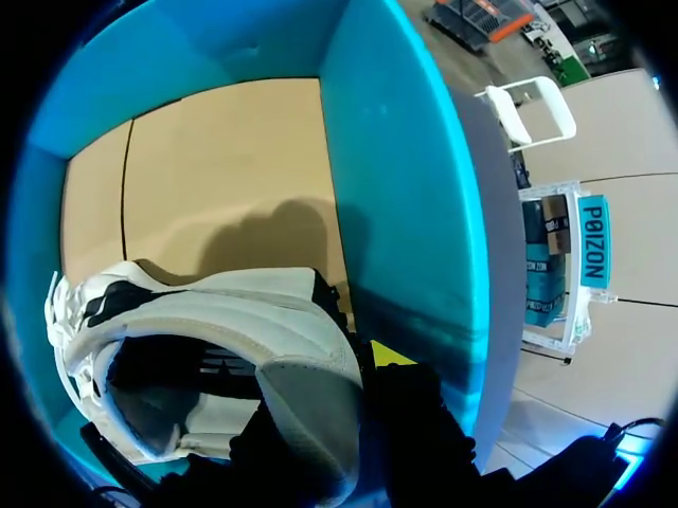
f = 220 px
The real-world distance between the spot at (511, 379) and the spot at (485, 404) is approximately 8.3 centimetres.
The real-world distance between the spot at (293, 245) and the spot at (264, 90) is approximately 15.6 centimetres.
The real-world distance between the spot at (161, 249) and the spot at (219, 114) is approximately 13.0 centimetres.
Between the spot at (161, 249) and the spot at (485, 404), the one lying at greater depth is the spot at (485, 404).
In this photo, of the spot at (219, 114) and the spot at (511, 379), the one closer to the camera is the spot at (219, 114).
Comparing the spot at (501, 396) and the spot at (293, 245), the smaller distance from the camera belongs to the spot at (293, 245).
